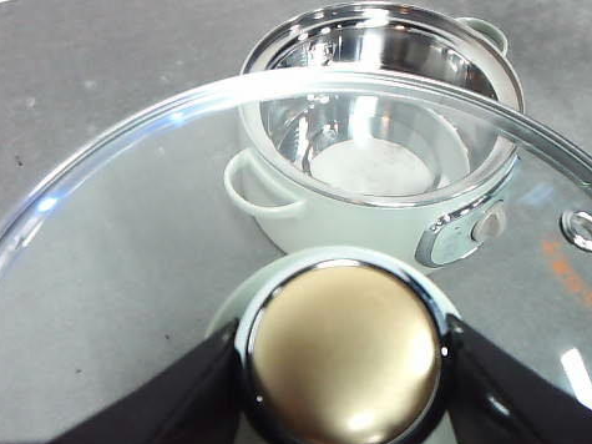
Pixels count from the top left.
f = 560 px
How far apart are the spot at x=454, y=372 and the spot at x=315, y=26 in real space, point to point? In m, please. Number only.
0.46
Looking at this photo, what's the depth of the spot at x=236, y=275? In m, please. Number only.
0.52
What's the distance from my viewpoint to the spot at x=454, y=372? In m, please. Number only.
0.11
